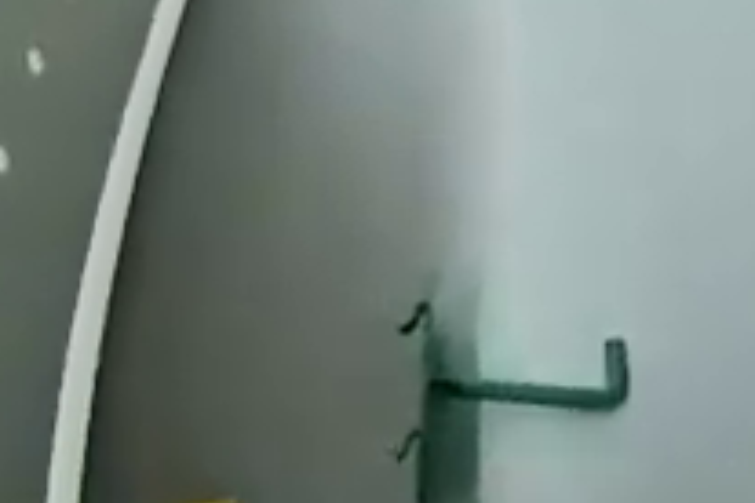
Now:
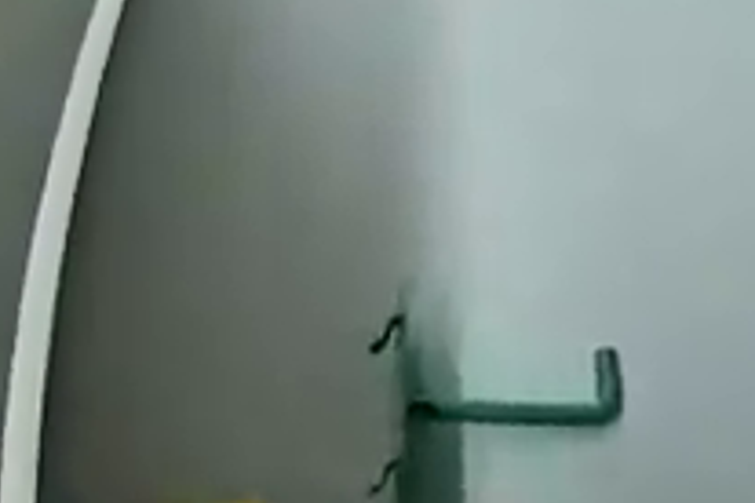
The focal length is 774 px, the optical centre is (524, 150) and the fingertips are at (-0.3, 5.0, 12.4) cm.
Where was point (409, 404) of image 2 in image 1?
[431, 382]
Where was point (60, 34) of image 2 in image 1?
[122, 43]
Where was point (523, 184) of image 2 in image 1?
[548, 187]
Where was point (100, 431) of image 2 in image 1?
[150, 410]
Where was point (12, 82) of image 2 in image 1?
[80, 81]
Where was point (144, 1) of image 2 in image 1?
[200, 17]
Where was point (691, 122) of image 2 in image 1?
[709, 135]
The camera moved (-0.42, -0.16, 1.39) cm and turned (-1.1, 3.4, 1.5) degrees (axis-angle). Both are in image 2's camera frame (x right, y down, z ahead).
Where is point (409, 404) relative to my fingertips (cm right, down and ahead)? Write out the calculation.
In image 1: (431, 382)
Lens distortion: too large to triangulate
Estimated depth ≈ 13.8 cm
Right of the camera ≈ -2.1 cm
Down from the camera ≈ 4.7 cm
Offset = (right, down, depth) − fingertips = (-2.1, 4.7, 13.8) − (-0.3, 5.0, 12.4) = (-1.8, -0.3, 1.4) cm
Between the fingers? maybe
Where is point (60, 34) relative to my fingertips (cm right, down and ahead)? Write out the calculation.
In image 1: (122, 43)
Lens distortion: too large to triangulate
Estimated depth ≈ 16.6 cm
Right of the camera ≈ -11.5 cm
Down from the camera ≈ -2.9 cm
Offset = (right, down, depth) − fingertips = (-11.5, -2.9, 16.6) − (-0.3, 5.0, 12.4) = (-11.2, -7.9, 4.2) cm
Between the fingers? no
